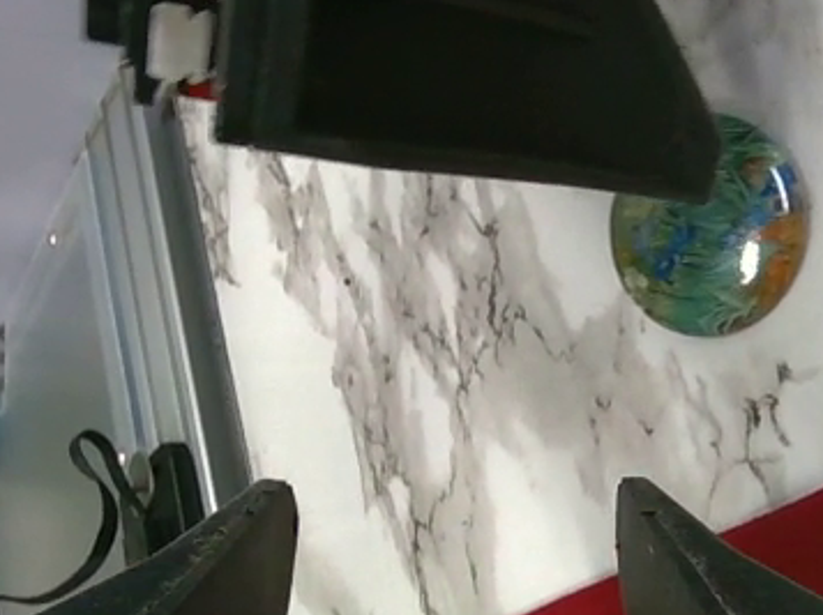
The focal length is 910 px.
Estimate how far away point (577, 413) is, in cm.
21.1
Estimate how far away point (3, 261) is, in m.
0.562
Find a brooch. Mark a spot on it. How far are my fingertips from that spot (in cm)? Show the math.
Where the fingertips would meet: pixel (453, 497), depth ≈ 14.9 cm
Brooch: pixel (713, 256), depth ≈ 17.5 cm
Forward = object depth - fingertip depth = 17.5 - 14.9 = 2.6 cm
Right of the fingertips ≈ 4.9 cm
Down from the fingertips ≈ -4.3 cm
Distance = √(forward² + right² + down²) = √(2.6² + 4.9² + (-4.3)²) = 7.0 cm
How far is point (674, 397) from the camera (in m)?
0.189
